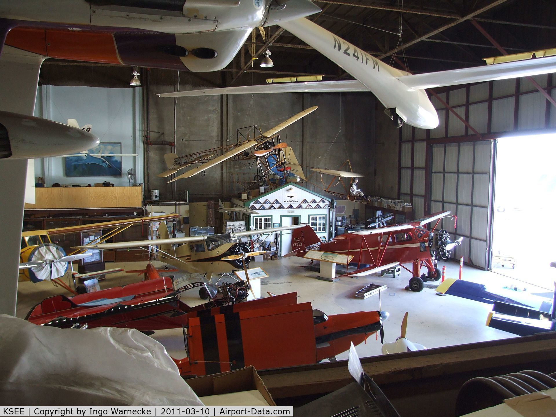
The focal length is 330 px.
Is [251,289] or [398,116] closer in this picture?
[398,116]

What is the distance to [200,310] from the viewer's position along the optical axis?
4.08 m

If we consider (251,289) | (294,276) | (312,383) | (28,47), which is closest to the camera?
(312,383)

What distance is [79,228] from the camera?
846 cm

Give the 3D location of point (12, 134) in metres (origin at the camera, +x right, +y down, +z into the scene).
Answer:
(-1.61, -0.45, 2.01)

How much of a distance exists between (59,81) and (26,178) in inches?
654

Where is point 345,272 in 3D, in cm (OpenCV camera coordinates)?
(234, 222, 1146)

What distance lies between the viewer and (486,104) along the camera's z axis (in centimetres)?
1284

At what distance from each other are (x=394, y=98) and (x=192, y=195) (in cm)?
1432

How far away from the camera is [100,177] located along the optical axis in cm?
1628

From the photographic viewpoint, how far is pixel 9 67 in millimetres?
2604

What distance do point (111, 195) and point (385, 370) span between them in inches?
559

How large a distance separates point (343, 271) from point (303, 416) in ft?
35.5

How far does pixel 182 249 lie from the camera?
10.2m

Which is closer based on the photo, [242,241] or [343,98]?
[242,241]

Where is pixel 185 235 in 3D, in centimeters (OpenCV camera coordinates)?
(-440, 129, 1585)

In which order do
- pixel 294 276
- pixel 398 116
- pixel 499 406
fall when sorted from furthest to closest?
pixel 294 276 → pixel 398 116 → pixel 499 406

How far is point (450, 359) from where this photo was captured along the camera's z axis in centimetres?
207

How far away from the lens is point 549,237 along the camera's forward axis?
1681 centimetres

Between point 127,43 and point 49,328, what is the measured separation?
219 cm

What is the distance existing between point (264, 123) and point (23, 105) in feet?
53.2

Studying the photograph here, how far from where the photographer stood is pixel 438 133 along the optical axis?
50.3 ft
